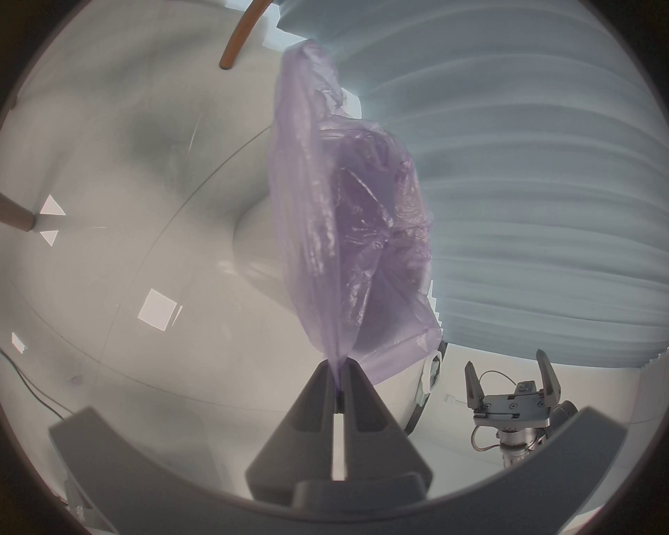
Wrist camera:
depth reading for point x=191, y=297 (centimeters)	23.7
distance from camera to point x=403, y=385 (centimeters)	104.1
camera-to-point x=452, y=303 distance (centimeters)	100.7
point x=475, y=140 depth (from camera) (centimeters)	34.2
